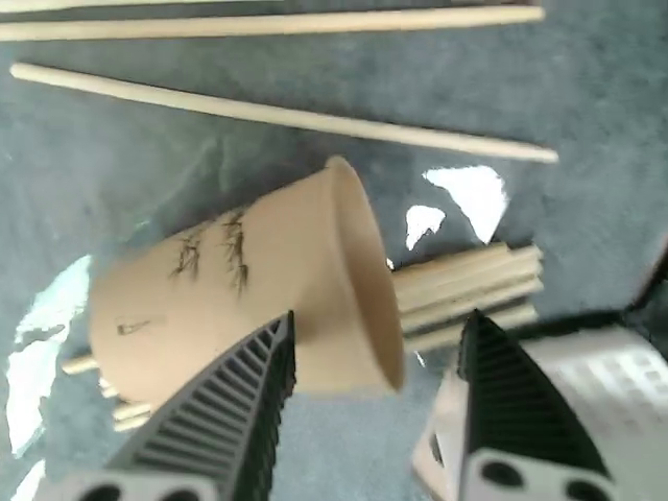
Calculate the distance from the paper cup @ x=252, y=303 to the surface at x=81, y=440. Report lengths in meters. Just about 0.155 meters.
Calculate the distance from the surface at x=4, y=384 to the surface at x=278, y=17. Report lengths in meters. Just about 0.205 meters.
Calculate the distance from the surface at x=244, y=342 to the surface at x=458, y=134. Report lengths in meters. Just about 0.110 meters.
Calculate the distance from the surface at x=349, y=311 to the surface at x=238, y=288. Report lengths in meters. Just about 0.037 meters.
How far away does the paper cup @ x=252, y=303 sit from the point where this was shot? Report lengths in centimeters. Looks like 13.9 centimeters.
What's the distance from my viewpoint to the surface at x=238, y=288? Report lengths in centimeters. It's about 14.1 centimeters away.
